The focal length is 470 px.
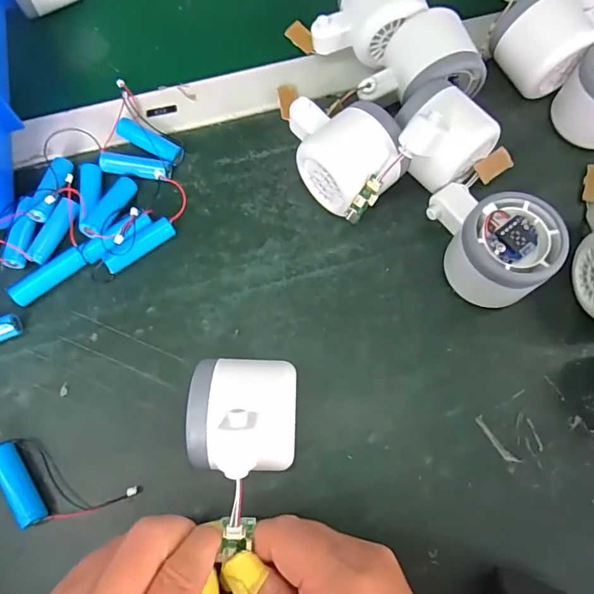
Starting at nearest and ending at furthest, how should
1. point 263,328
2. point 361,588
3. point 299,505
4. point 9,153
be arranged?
point 361,588, point 299,505, point 263,328, point 9,153

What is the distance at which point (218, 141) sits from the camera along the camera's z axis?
13.95 inches

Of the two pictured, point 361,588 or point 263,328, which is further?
point 263,328

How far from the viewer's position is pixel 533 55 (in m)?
0.328

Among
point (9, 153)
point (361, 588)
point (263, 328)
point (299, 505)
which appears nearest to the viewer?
point (361, 588)

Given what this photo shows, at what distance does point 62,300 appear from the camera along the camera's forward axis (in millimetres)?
313

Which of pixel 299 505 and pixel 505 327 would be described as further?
pixel 505 327

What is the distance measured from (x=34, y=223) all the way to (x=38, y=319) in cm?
6.6

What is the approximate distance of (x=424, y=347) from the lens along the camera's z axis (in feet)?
0.999

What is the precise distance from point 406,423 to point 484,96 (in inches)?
10.01

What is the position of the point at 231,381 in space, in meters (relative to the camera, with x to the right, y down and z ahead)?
(-0.034, 0.044, 0.245)

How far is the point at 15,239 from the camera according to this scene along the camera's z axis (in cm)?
31.4

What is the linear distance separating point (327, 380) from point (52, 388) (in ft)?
0.568

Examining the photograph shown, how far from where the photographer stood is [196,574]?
0.197 metres

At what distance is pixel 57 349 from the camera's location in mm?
302

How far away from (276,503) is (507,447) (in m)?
0.142

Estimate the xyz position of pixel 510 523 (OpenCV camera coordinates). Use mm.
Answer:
(121, 128, 266)

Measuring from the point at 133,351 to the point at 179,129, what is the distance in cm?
17.4

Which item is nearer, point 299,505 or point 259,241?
point 299,505

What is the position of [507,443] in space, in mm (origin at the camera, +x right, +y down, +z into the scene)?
(127, 88, 283)

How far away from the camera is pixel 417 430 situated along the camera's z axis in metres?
0.287

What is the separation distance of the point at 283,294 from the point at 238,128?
0.452 ft

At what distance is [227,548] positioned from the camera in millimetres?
219
